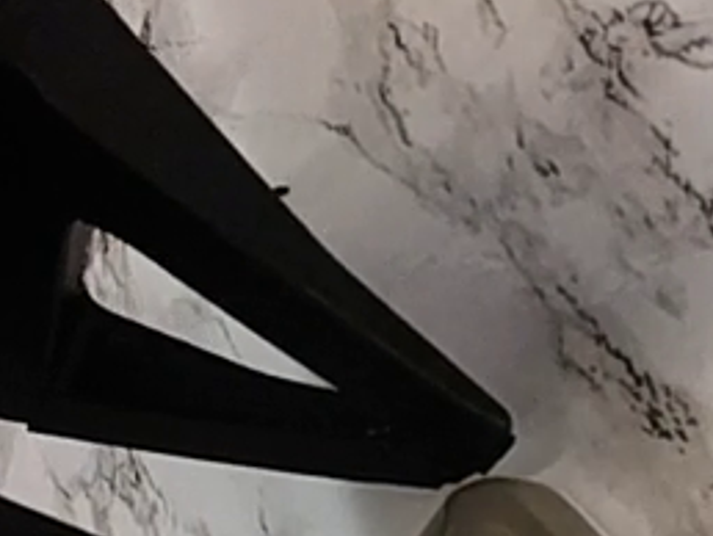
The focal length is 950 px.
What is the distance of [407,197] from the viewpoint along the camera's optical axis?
165mm

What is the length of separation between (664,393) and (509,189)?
44mm

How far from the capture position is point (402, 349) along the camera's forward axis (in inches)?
4.35

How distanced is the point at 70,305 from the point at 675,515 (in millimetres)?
86

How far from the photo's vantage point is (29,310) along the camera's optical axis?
116mm

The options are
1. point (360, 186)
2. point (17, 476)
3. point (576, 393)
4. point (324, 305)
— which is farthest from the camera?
point (17, 476)

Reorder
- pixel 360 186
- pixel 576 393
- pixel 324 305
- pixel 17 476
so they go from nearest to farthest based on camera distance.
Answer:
pixel 324 305 < pixel 576 393 < pixel 360 186 < pixel 17 476

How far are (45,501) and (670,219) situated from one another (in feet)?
0.553

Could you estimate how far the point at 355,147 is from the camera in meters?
0.178

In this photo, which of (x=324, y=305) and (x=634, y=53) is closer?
(x=324, y=305)

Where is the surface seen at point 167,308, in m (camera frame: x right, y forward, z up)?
(-0.042, 0.207, -0.008)

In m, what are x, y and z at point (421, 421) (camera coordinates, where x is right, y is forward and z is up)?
(0.008, 0.117, -0.019)

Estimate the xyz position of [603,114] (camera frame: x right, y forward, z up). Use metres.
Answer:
(0.037, 0.141, 0.024)

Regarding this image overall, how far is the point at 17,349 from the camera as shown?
0.401ft

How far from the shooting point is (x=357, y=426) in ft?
0.406

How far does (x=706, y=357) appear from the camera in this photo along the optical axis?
118 millimetres

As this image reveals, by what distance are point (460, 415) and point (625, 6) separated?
0.239 ft

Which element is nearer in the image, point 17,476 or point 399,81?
point 399,81

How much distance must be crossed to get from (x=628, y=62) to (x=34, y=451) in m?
0.175

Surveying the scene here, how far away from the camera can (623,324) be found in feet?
0.420

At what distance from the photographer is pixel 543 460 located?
5.15 inches

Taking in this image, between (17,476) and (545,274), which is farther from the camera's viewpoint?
(17,476)
